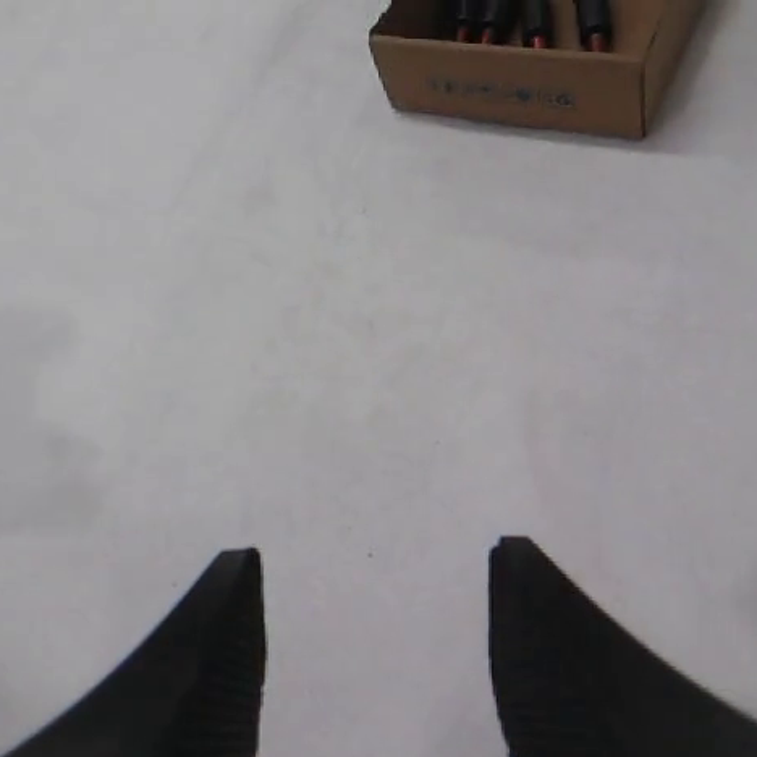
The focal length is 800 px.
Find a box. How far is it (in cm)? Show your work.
Position in the image: (532, 88)
Endpoints: (377, 69), (675, 69)
Size in the image = 675 - 377 = 298 px
Physical size ~ 14.9 cm
Depth = focal length * physical size / size in the image = 800 * 14.9 / 298 = 40.0 cm
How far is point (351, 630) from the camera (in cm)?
31.6
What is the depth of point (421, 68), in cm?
40.7
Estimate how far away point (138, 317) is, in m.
0.437
